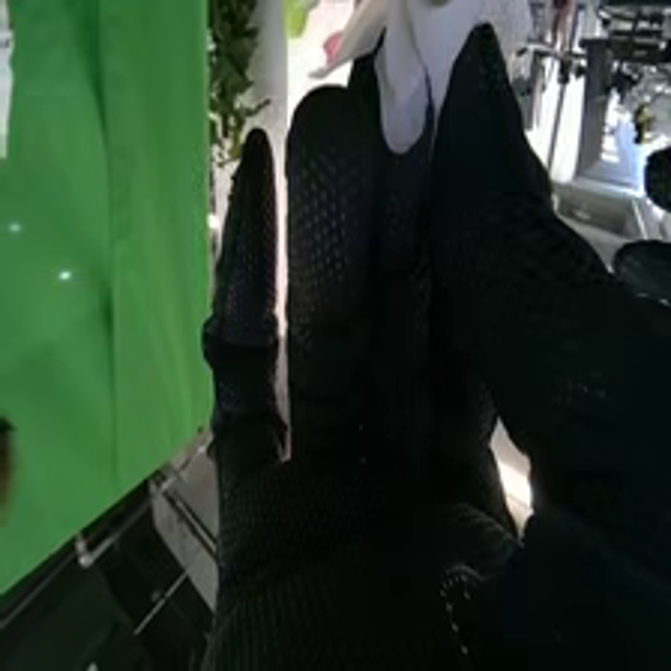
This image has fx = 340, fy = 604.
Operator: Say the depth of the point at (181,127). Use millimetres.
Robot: The depth of the point at (181,127) is 1245 millimetres.
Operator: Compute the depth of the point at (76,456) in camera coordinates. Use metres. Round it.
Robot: From the lens, the point at (76,456) is about 1.19 metres away.
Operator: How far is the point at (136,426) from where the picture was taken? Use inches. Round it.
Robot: In camera coordinates, the point at (136,426) has a depth of 51 inches.
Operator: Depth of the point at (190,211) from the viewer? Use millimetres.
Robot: The z-distance from the camera to the point at (190,211) is 1332 millimetres.
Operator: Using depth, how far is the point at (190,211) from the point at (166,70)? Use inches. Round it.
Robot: A string stretched from the point at (190,211) to the point at (166,70) would measure 12 inches.
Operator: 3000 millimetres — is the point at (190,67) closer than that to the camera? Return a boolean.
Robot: true
